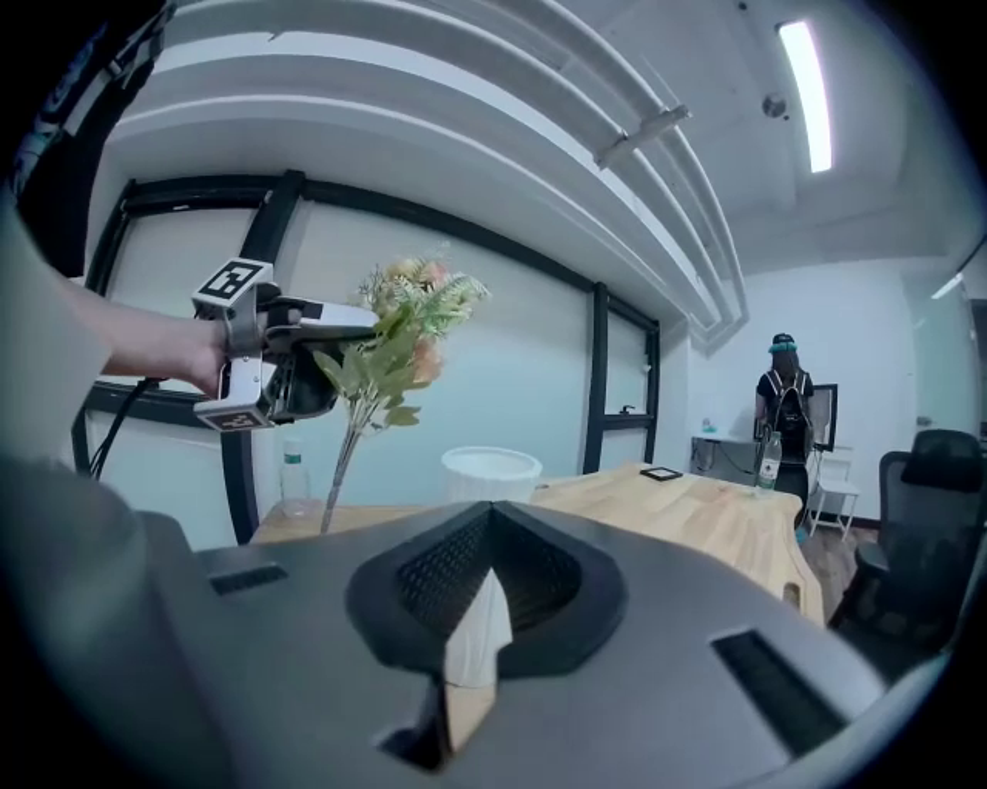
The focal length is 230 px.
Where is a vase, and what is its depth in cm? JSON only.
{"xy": [495, 461], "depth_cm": 18.7}
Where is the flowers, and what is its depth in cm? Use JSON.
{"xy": [406, 316], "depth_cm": 20.9}
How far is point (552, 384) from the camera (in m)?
1.261
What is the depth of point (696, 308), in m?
1.840
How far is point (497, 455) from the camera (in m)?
0.192
